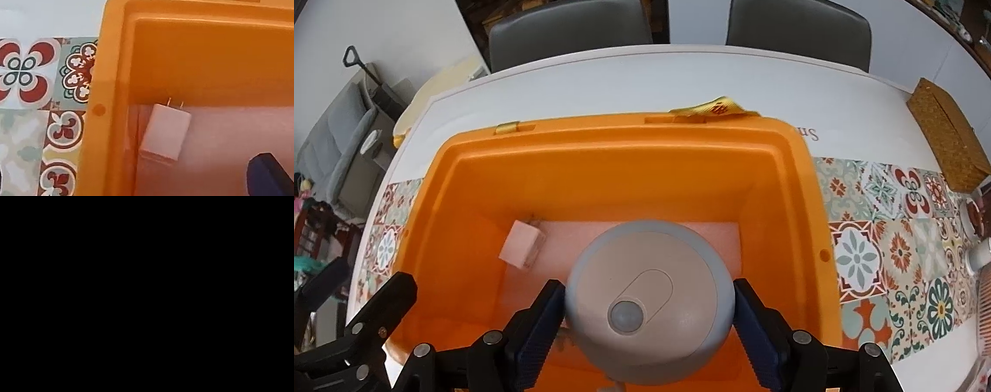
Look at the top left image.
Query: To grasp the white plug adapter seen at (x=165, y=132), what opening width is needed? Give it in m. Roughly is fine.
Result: 0.04 m
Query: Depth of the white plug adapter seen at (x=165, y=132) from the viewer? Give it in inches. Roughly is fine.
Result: 11 in
